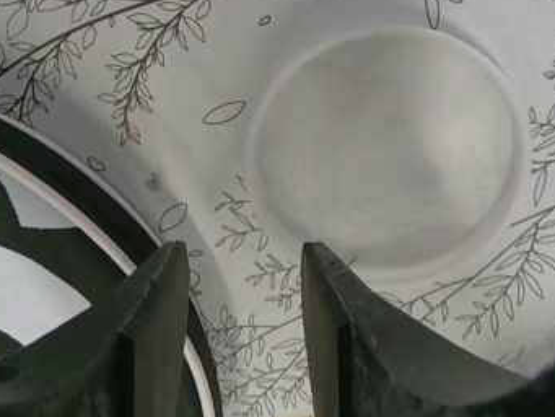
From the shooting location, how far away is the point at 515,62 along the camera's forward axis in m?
0.146

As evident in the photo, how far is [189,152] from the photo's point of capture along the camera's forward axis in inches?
6.26

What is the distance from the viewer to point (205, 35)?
0.482 feet

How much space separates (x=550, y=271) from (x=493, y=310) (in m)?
0.018

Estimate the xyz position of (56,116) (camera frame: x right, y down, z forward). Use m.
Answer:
(-0.056, -0.023, 0.157)

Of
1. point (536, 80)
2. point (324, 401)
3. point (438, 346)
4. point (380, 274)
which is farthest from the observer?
point (380, 274)

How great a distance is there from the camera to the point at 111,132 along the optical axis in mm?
158

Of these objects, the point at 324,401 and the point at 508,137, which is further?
the point at 508,137

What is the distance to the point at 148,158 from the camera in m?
0.160

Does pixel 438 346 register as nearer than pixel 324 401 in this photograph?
Yes

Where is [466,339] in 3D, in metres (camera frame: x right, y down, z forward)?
(0.051, 0.035, 0.177)

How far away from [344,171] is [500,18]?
5.0 centimetres

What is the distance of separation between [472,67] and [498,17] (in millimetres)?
12

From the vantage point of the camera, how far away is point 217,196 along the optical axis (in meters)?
0.164

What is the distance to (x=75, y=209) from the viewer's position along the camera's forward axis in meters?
0.144

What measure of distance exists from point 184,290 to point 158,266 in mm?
25

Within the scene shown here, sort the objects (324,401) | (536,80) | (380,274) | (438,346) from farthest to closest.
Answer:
(380,274) > (536,80) > (324,401) > (438,346)

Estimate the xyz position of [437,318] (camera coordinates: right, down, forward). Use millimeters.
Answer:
(43, 29, 175)

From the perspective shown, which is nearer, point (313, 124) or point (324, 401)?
point (324, 401)

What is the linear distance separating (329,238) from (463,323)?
0.044 metres

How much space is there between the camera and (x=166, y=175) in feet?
0.531

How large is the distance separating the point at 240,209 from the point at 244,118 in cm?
2.4

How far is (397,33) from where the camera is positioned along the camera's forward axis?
14.5 centimetres
